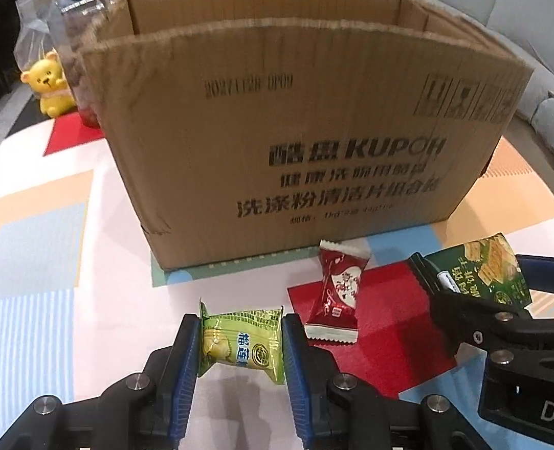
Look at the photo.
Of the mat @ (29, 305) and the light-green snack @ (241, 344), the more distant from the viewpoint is the mat.
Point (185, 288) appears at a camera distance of 8 inches.
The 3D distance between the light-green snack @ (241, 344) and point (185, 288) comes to 4 inches.
